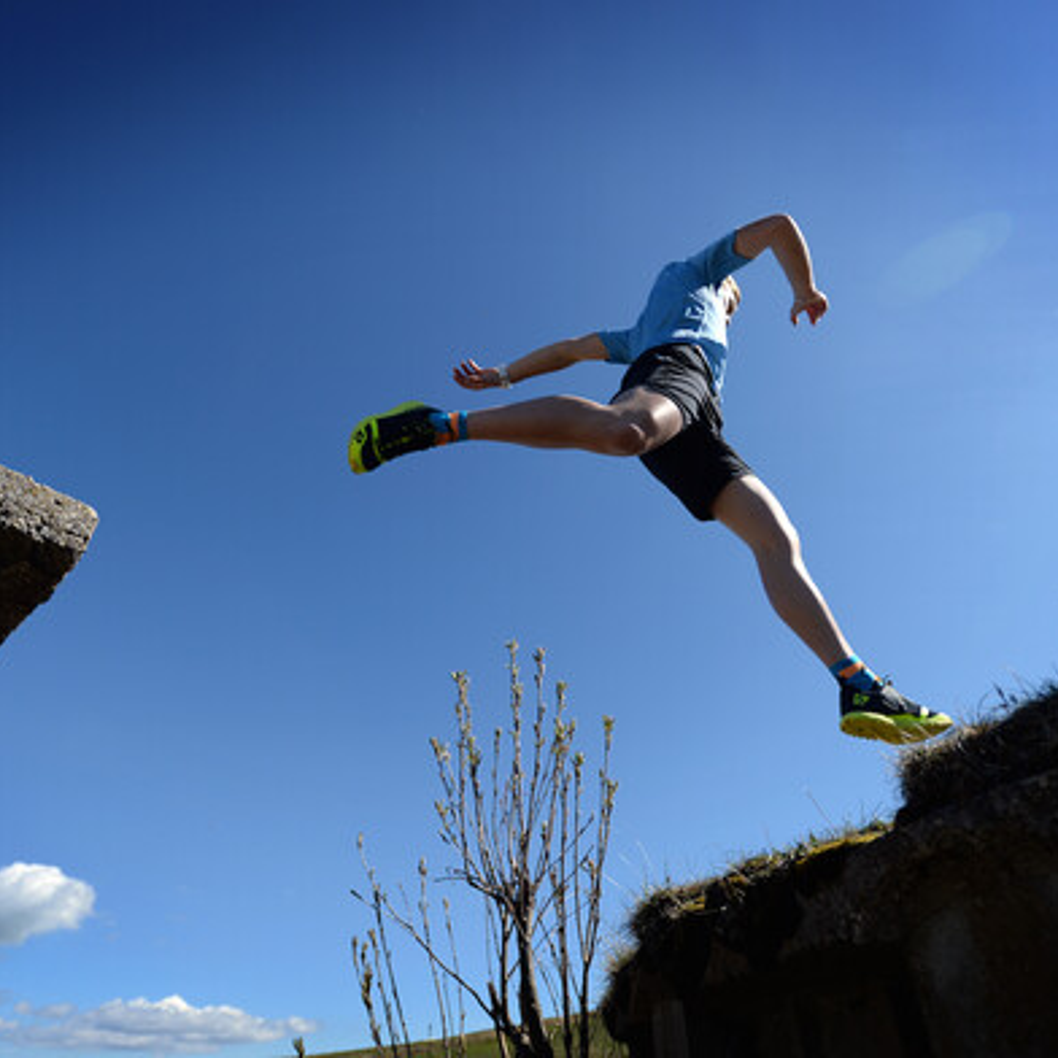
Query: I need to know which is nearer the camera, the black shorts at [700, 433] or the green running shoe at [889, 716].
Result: green running shoe
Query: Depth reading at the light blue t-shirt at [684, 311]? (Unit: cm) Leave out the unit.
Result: 263
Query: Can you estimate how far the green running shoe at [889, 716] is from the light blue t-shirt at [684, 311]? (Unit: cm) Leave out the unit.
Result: 122
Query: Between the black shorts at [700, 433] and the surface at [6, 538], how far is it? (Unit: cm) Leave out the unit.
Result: 165
